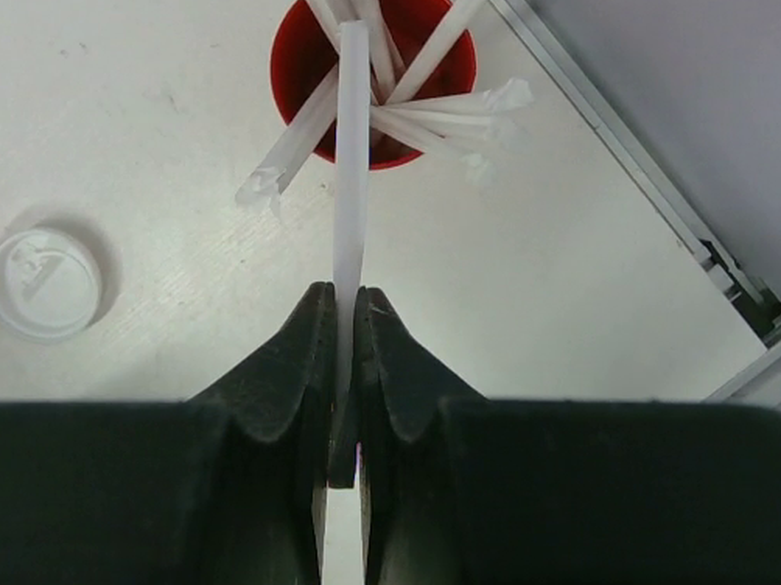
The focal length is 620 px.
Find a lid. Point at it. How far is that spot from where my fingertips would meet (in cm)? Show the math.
Where the fingertips would meet: pixel (344, 297), depth ≈ 14.9 cm
Lid: pixel (44, 282), depth ≈ 48.1 cm
Ahead = object depth - fingertip depth = 48.1 - 14.9 = 33.2 cm
Right of the fingertips ≈ -24.4 cm
Down from the fingertips ≈ 3.0 cm
Straight-line distance = sqrt(ahead^2 + right^2 + down^2) = sqrt(33.2^2 + (-24.4)^2 + 3.0^2) = 41.3 cm
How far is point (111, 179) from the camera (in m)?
0.483
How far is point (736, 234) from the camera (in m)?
0.486
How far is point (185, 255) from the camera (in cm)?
48.7
